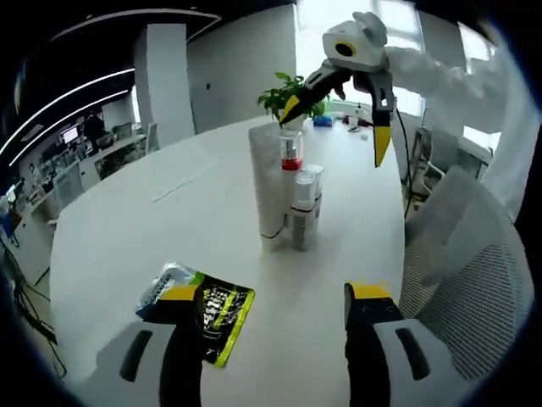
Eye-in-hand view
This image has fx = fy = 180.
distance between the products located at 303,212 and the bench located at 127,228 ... 40 centimetres
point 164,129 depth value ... 223 centimetres
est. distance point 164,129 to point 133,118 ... 253 centimetres
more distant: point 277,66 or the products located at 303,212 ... Point 277,66
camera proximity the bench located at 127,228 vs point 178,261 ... Point 178,261
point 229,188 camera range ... 45 centimetres
